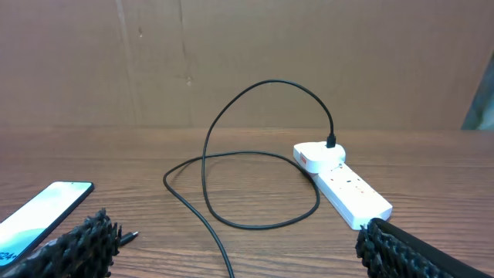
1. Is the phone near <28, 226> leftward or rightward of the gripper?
left
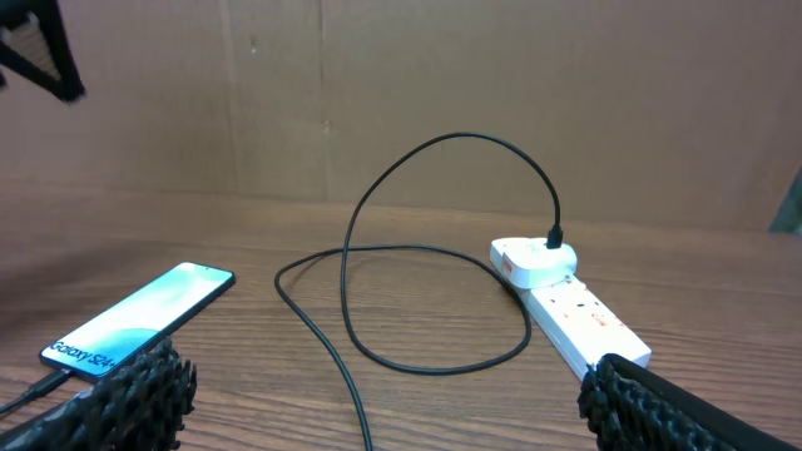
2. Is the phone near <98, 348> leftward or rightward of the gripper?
left
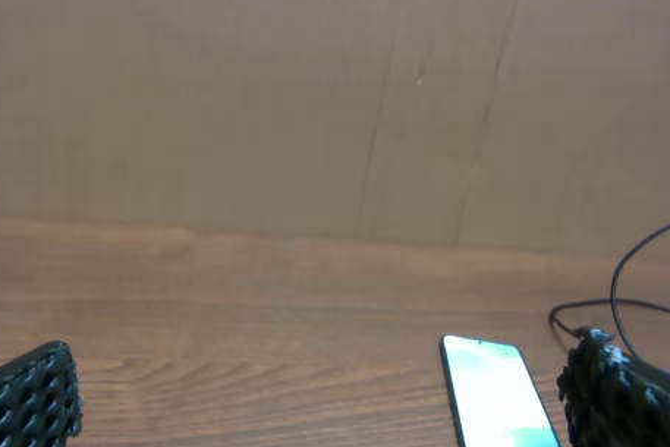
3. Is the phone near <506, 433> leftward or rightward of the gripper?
right
